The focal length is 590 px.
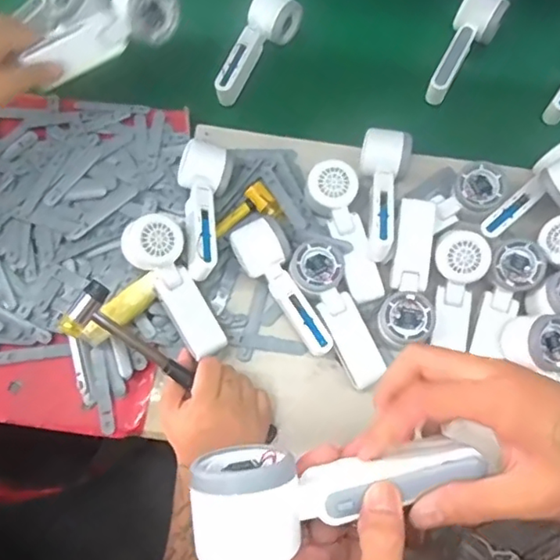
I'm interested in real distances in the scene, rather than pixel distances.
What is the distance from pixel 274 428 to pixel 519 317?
29.2cm

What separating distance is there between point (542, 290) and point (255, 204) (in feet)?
1.094

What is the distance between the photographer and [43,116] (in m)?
0.747

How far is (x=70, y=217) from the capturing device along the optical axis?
0.699 meters

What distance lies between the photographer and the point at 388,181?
0.668m

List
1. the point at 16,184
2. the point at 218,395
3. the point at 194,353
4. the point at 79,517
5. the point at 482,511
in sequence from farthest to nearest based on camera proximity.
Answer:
1. the point at 79,517
2. the point at 16,184
3. the point at 194,353
4. the point at 218,395
5. the point at 482,511

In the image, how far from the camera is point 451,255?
643 mm

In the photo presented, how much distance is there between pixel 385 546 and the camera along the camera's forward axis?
0.974 ft

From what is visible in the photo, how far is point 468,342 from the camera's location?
0.654 meters

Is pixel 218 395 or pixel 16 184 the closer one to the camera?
pixel 218 395

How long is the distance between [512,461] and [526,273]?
36.9 cm

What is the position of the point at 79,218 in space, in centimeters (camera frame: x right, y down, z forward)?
(-23.7, -7.3, 70.0)

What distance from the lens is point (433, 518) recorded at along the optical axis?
12.66 inches

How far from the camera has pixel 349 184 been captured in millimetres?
671

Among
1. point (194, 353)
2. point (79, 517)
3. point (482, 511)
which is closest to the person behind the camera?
point (482, 511)

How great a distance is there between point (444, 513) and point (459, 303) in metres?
0.371

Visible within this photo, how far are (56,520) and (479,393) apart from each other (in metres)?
0.644

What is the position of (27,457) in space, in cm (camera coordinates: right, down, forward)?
(-42.7, 30.1, 100.3)

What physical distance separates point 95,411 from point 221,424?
17.0cm

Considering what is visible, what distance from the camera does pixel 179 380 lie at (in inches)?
24.18

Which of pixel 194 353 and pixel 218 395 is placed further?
pixel 194 353

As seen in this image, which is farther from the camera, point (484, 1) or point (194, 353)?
point (484, 1)

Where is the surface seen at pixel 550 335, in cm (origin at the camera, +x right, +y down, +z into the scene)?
(27.7, 5.6, 60.7)
